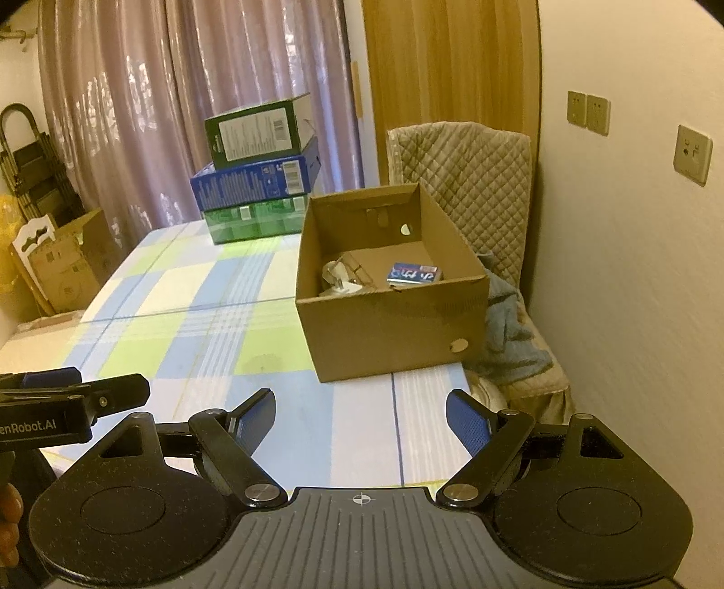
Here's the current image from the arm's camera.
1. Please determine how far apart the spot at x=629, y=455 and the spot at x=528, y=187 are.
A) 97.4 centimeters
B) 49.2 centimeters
A
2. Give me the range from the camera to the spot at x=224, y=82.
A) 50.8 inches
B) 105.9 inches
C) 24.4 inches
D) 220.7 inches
A
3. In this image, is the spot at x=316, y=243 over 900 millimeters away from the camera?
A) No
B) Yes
A
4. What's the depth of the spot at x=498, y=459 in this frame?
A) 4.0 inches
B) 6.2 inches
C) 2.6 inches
C
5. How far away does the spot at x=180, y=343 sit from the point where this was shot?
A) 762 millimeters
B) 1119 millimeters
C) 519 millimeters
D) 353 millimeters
C
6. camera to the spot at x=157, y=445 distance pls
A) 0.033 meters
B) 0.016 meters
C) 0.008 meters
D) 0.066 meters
D
